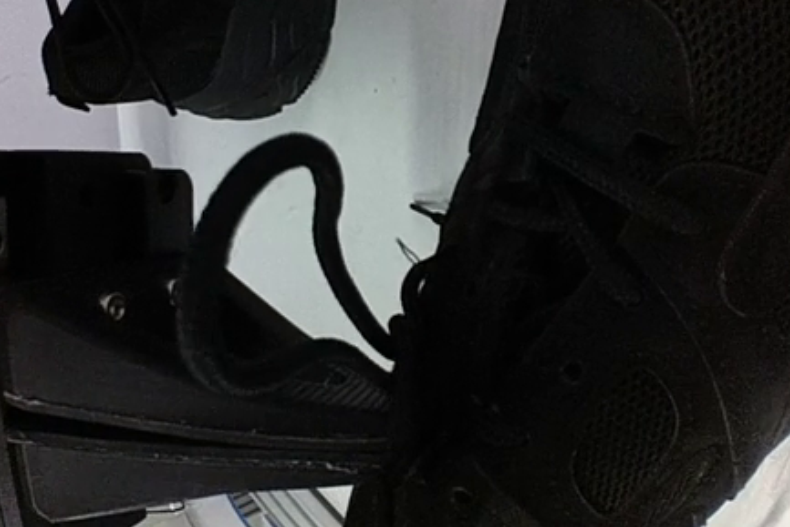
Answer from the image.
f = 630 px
To bring the jaws onto the dark shoe seen at (710, 188) vertically in the wrist view, the gripper should travel 5.0 cm up.
The side-to-side move that centers the gripper on the dark shoe seen at (710, 188) is 4.4 cm to the right.
The remaining forward travel before the fingers are even with the dark shoe seen at (710, 188) is 1.4 cm.
